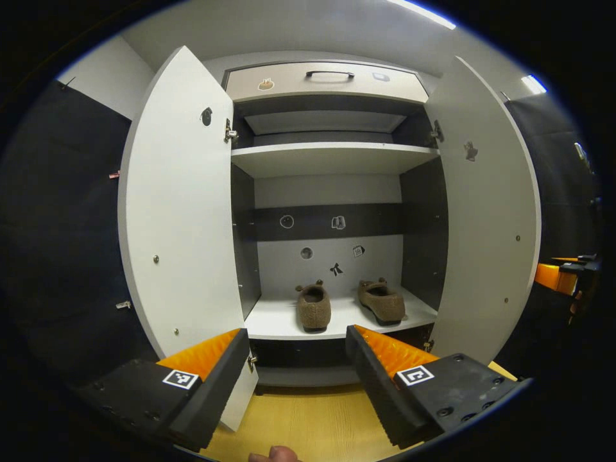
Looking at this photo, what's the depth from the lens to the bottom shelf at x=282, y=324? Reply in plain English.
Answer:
44.9 cm, roughly.
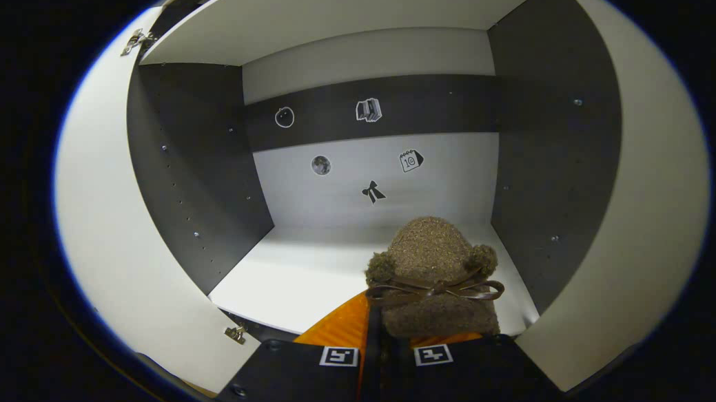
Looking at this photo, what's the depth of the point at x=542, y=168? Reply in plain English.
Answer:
18.8 cm, roughly.
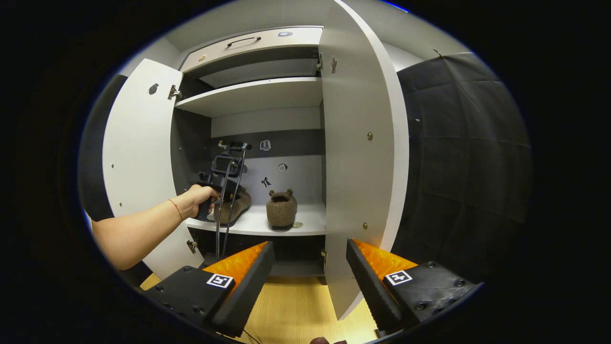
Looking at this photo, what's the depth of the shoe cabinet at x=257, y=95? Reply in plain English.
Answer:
41.4 cm, roughly.
